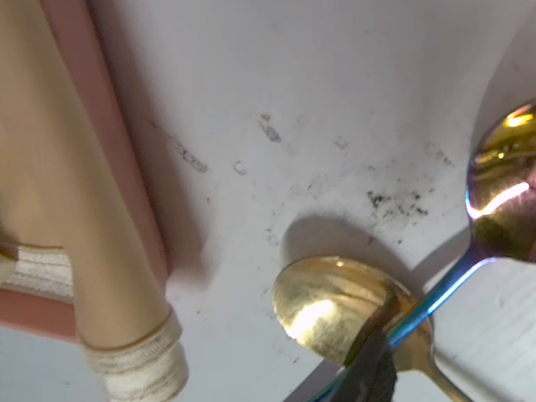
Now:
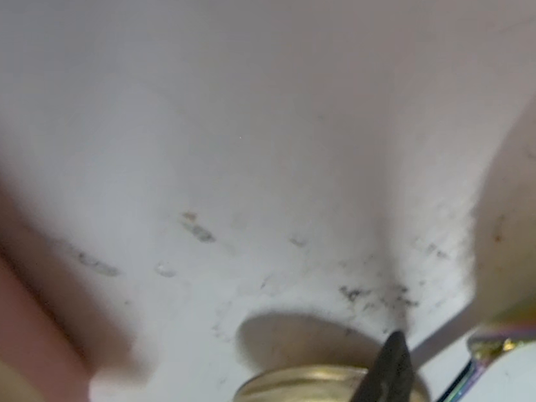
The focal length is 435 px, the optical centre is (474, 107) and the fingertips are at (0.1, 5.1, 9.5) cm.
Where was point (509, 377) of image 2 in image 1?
[498, 297]
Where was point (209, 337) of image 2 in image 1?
[262, 240]
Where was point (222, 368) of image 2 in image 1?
[267, 273]
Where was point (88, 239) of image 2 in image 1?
[191, 137]
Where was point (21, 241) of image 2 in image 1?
[146, 135]
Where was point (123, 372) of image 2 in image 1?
[192, 274]
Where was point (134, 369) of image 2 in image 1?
[201, 271]
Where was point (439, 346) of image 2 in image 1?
[441, 264]
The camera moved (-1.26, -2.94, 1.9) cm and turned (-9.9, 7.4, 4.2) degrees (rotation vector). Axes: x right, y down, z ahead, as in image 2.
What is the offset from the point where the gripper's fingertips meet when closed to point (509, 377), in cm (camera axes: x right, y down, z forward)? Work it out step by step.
In image 1: (498, 297)
Lens distortion: small
Corrected for the turn = (498, 297) rotated by (9.9, -7.4, -4.2) degrees = (452, 213)
Shift in y = 213 - 377 = -164 px
Pixels from centre = 213 - 107 = 106 px
Depth = (focal length * move down - pixels from centre * move ahead) / shift = (435 * (-2.94) - 106 * 1.9) / (-164) = (-1278.9 - 201.4) / (-164) = -1480.3 / (-164) = 9.0 cm
Right of the camera ~ 0.7 cm
Down from the camera ~ 5.2 cm
Offset = (right, down, depth) - fingertips = (0.7, 5.2, 9.0) - (0.1, 5.1, 9.5) = (0.6, 0.1, -0.5) cm
If I closed now, would that point be between the fingertips? yes
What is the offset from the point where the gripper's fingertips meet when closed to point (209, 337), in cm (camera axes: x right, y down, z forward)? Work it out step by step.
In image 1: (262, 240)
Lens distortion: small
Corrected for the turn = (262, 240) rotated by (9.9, -7.4, -4.2) degrees = (206, 185)
Shift in y = 185 - 337 = -152 px
Pixels from centre = 185 - 107 = 78 px
Depth = (focal length * move down - pixels from centre * move ahead) / shift = (435 * (-2.94) - 78 * 1.9) / (-152) = (-1278.9 - 148.2) / (-152) = -1427.1 / (-152) = 9.4 cm
Right of the camera ~ -5.8 cm
Down from the camera ~ 4.7 cm
Offset = (right, down, depth) - fingertips = (-5.8, 4.7, 9.4) - (0.1, 5.1, 9.5) = (-5.9, -0.4, -0.1) cm
If I closed now, would that point be between the fingertips? no
